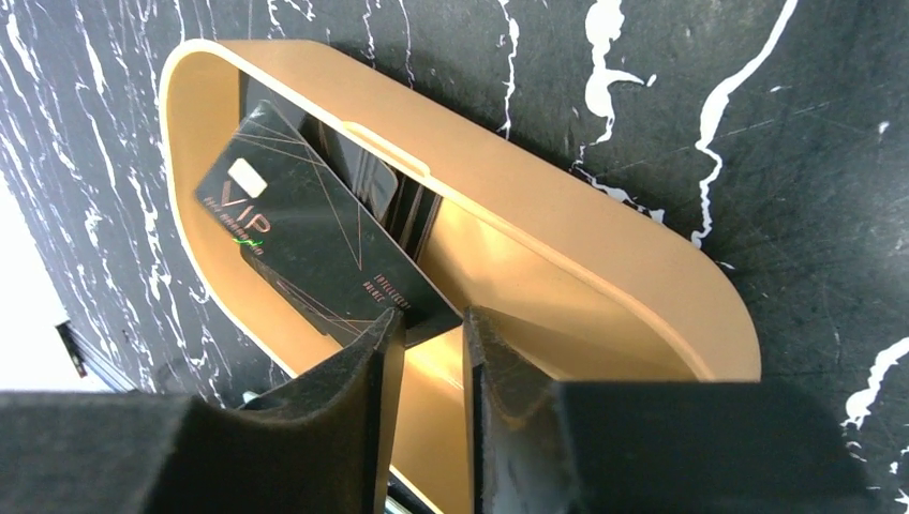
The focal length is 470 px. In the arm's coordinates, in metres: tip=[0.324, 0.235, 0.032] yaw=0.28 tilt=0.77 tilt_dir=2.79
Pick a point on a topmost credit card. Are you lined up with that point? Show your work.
Topmost credit card: at (311, 252)
Spot straight below the gripper: (430, 316)
Offset right in the image ~ -0.037 m
Offset up in the image ~ 0.018 m
Image right, in the arm's axes = (cos(yaw), sin(yaw)) = (cos(0.28), sin(0.28)) = (0.961, 0.276)
Image up, in the arm's axes = (-sin(yaw), cos(yaw)) = (-0.276, 0.961)
Move = offset right * image right + offset up * image up = -0.037 * (0.961, 0.276) + 0.018 * (-0.276, 0.961) = (-0.041, 0.007) m
Goal = tip + move = (0.324, 0.235) + (-0.041, 0.007) = (0.283, 0.242) m
Length of the move = sqrt((-0.041)**2 + 0.007**2) = 0.042 m
Lined up (within 0.02 m)? 0.042 >= 0.02, so no
